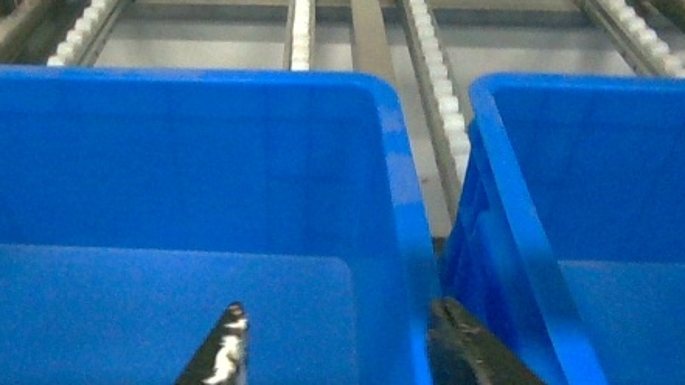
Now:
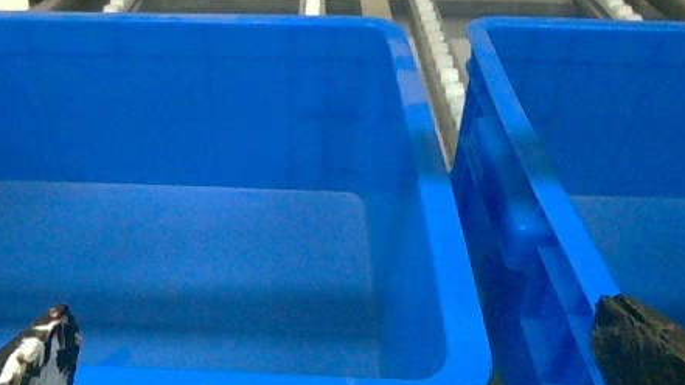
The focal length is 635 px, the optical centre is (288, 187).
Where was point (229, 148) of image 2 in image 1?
[199, 211]
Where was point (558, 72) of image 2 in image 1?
[573, 133]
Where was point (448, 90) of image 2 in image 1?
[446, 122]
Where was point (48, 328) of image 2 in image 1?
on the gripper
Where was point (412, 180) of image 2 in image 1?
[403, 310]
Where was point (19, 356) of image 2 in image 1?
on the gripper
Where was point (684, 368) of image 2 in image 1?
on the gripper
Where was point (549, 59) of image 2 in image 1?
[563, 120]
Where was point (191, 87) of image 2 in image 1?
[154, 149]
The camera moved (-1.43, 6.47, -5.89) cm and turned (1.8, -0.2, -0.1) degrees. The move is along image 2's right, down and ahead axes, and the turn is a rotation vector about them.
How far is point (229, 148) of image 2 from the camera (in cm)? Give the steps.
In image 1: (199, 211)
Lens distortion: small
Without the rotation = (199, 211) rotated by (-1.8, 0.2, 0.1) degrees = (201, 231)
Parallax in y = 231 - 148 = 83 px
Pixels from centre = 231 - 187 = 44 px
Depth = (focal length * move down - pixels from centre * move ahead) / parallax = (635 * 6.47 - 44 * (-5.89)) / 83 = (4108.45 - (-259.16)) / 83 = 4367.61 / 83 = 52.6 cm
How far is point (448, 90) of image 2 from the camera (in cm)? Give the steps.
In image 1: (446, 122)
Lens distortion: small
Without the rotation = (446, 122) rotated by (-1.8, 0.2, 0.1) degrees = (448, 142)
Parallax in y = 142 - 90 = 52 px
Pixels from centre = 142 - 187 = -45 px
Depth = (focal length * move down - pixels from centre * move ahead) / parallax = (635 * 6.47 - (-45) * (-5.89)) / 52 = (4108.45 - 265.05) / 52 = 3843.4 / 52 = 73.9 cm
